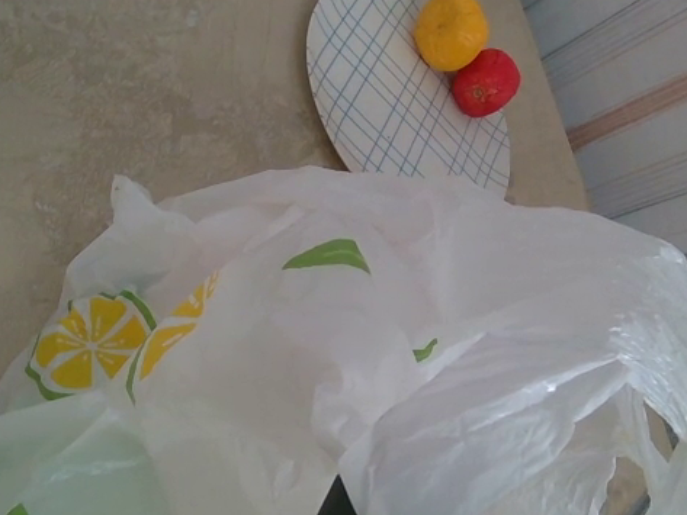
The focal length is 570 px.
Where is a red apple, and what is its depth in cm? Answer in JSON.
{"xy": [485, 83], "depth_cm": 52.6}
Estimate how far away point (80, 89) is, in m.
0.34
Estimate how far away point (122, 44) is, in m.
0.36
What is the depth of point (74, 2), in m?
0.34
